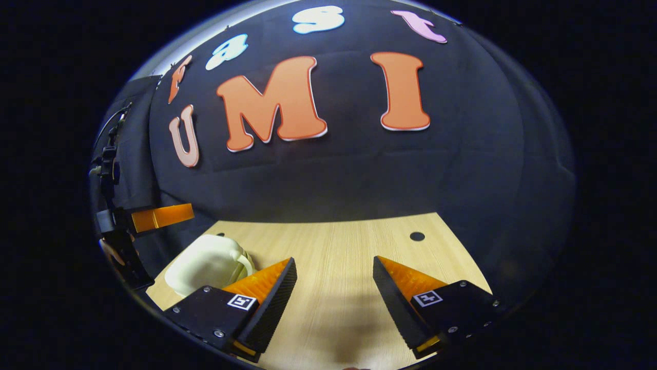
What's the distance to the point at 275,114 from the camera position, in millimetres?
The camera is 437 mm from the point at 275,114.
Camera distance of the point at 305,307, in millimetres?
Close to 304 mm.
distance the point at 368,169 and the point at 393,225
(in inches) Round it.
roughly 10 in
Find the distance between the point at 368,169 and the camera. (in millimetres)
513 mm from the camera.
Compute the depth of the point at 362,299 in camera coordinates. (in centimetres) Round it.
31 cm, roughly.
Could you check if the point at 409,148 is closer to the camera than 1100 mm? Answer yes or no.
Yes
